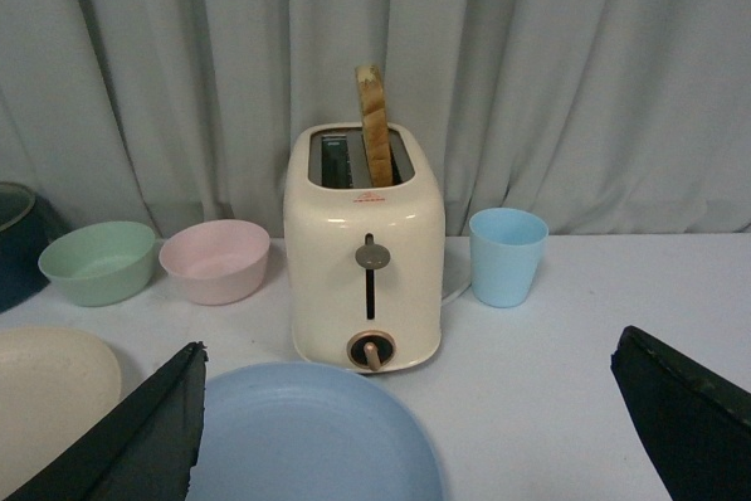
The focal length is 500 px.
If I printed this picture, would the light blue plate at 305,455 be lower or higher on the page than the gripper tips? The light blue plate at 305,455 is lower in the picture.
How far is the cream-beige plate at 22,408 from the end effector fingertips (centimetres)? 43.2 centimetres from the fingertips.
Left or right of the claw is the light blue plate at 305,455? I'm going with left.
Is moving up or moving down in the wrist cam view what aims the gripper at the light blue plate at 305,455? Should be down.
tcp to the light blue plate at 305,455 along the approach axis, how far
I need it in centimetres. About 15.8 centimetres.
